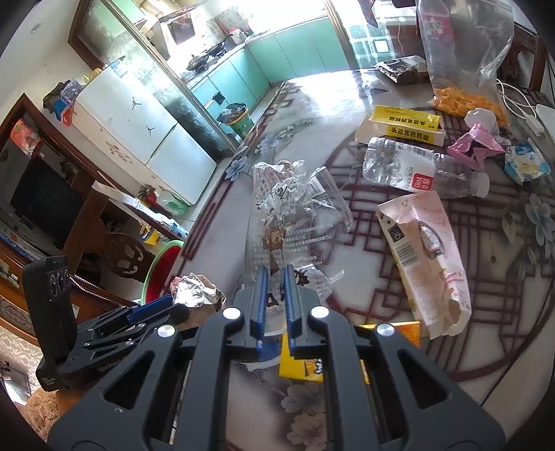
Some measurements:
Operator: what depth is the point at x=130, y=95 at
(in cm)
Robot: 115.7 centimeters.
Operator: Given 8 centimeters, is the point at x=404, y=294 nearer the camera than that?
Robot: Nope.
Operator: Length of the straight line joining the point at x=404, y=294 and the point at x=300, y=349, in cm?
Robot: 18.2 centimeters.
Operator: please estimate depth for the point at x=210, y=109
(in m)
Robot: 1.874 meters.
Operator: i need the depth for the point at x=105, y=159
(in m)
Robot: 1.502 meters.
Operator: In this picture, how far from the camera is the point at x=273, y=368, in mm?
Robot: 209 millimeters.
